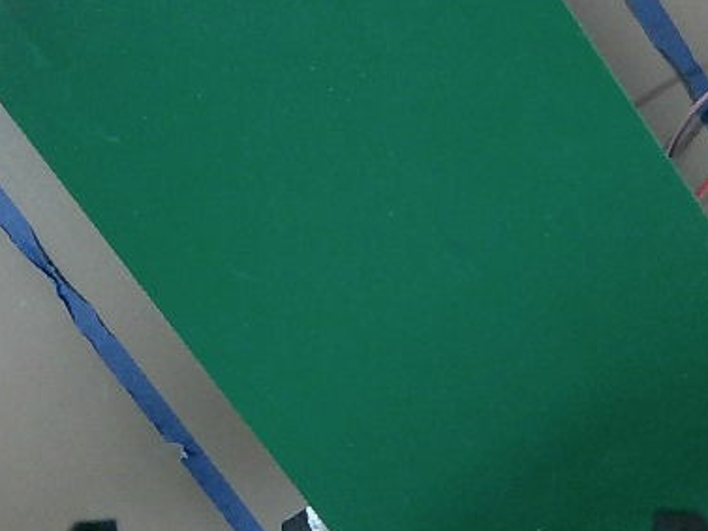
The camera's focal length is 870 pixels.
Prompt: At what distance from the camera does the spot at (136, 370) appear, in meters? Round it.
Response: 0.34 m

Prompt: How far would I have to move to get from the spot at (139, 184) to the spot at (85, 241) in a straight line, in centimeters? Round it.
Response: 9 cm

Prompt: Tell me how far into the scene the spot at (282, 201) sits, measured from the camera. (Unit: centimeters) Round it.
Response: 25 cm

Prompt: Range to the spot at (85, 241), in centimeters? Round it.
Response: 33 cm

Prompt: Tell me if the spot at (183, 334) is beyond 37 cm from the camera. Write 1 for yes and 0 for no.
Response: 0

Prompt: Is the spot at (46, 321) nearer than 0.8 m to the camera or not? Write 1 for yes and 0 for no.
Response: 1

